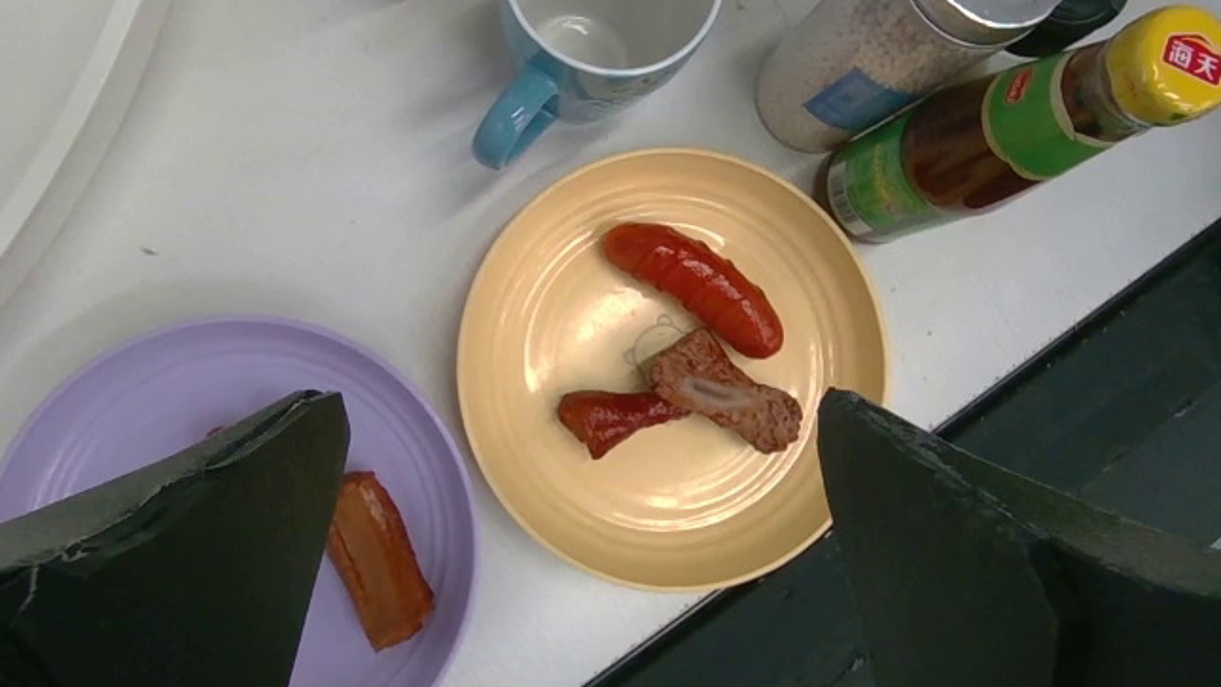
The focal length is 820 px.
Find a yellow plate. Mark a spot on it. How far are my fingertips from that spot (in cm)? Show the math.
Where the fingertips would meet: at (577, 410), depth ~ 14.9 cm
Yellow plate: at (568, 322), depth ~ 38.4 cm
Ahead = object depth - fingertip depth = 38.4 - 14.9 = 23.5 cm
Right of the fingertips ~ -0.6 cm
Down from the fingertips ~ -1.2 cm
Total distance = sqrt(ahead**2 + right**2 + down**2) = sqrt(23.5**2 + (-0.6)**2 + (-1.2)**2) = 23.5 cm
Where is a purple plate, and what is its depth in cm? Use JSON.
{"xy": [152, 396], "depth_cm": 35.0}
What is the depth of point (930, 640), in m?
0.10
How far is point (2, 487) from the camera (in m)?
0.33
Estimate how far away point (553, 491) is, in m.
0.37
